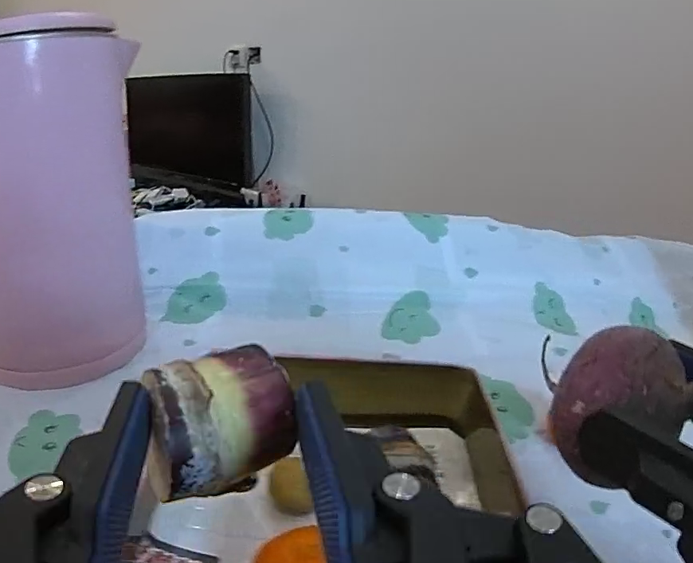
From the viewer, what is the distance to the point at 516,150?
4.466 feet

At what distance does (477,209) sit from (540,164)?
25.0cm

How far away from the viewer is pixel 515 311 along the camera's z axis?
0.421 meters

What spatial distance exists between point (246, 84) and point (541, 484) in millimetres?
1698

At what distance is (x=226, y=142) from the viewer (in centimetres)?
176.5

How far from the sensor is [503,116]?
4.431 feet

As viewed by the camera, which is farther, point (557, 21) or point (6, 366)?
point (557, 21)

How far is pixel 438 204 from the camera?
1.547 m

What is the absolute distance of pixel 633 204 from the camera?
121.6 cm

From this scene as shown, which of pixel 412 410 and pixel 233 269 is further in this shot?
pixel 233 269

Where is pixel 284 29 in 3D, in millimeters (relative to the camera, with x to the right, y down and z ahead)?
(-188, -934, 1634)

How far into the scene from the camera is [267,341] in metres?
0.350

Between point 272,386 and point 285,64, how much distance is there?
70.10 inches

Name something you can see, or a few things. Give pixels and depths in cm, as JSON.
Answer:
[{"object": "gold-rimmed tray", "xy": [397, 370], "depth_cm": 25.4}, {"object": "pink kettle", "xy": [30, 221], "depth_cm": 23.0}]

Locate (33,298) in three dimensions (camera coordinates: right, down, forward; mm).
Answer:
(-181, 11, 243)

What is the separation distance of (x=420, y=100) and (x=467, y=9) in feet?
1.111

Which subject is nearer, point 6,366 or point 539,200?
point 6,366

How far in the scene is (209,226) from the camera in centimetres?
41.5
